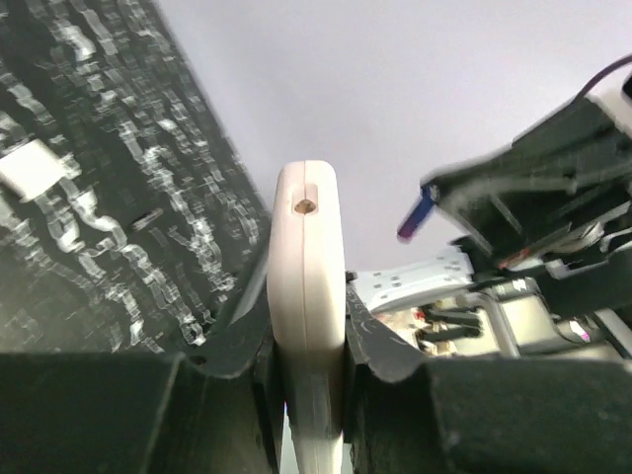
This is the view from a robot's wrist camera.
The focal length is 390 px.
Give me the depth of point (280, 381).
About 10.3 cm
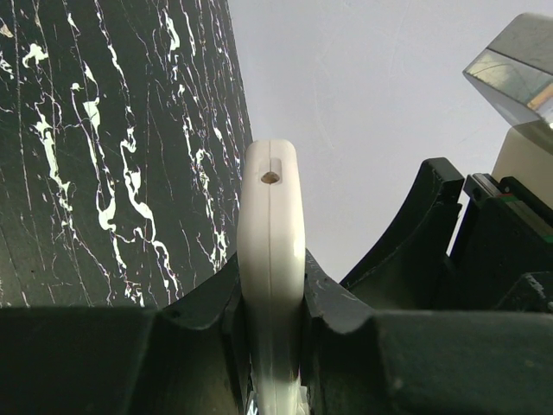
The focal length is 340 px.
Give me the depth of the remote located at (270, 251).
About 7.8 cm
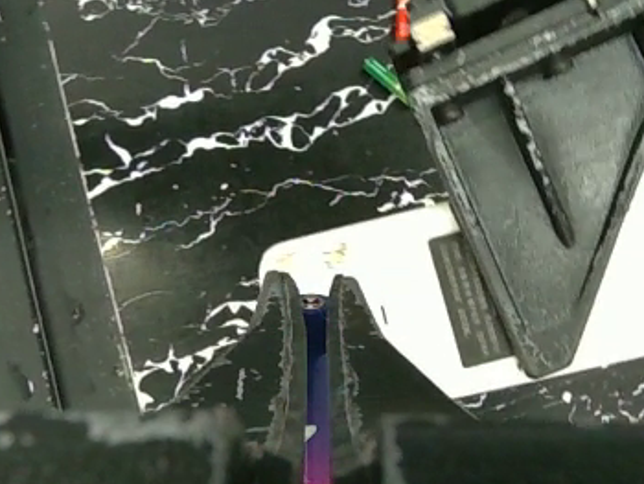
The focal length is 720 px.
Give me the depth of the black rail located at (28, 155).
About 44.0 cm
